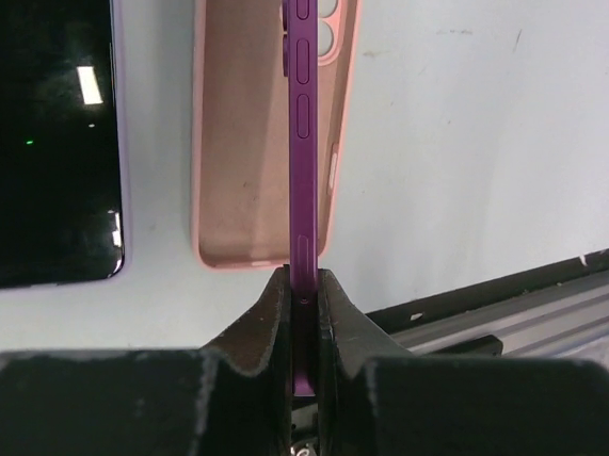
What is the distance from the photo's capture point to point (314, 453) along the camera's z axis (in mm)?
303

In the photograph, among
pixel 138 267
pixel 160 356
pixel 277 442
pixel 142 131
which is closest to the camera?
pixel 160 356

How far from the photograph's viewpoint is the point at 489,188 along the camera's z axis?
28.7 centimetres

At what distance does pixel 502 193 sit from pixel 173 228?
0.741ft

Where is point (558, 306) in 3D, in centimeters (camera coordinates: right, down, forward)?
(23.1, 7.1, 37.2)

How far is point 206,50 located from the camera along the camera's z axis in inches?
7.39

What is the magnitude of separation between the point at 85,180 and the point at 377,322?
0.20 meters

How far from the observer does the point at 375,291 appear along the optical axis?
28.0 cm

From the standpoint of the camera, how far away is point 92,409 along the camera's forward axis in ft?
0.10

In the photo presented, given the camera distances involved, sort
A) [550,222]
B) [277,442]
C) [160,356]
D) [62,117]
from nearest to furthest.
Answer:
[160,356] < [277,442] < [62,117] < [550,222]

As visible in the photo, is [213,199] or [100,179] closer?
[100,179]

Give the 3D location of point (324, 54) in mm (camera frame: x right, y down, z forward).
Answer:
(10, -87, 209)

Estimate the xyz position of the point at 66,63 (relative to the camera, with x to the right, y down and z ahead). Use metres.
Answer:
(-0.091, -0.063, 0.160)

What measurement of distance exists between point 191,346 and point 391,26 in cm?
20.8

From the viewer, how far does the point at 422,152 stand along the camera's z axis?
25.5cm

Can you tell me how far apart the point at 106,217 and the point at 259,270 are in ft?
0.28

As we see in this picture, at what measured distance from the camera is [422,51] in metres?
0.23

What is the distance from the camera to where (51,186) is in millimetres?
172

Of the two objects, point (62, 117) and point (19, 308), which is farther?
point (19, 308)

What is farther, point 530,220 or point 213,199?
point 530,220

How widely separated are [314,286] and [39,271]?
0.440 ft

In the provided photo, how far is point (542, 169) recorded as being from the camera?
0.30 meters

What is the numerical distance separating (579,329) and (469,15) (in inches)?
12.84
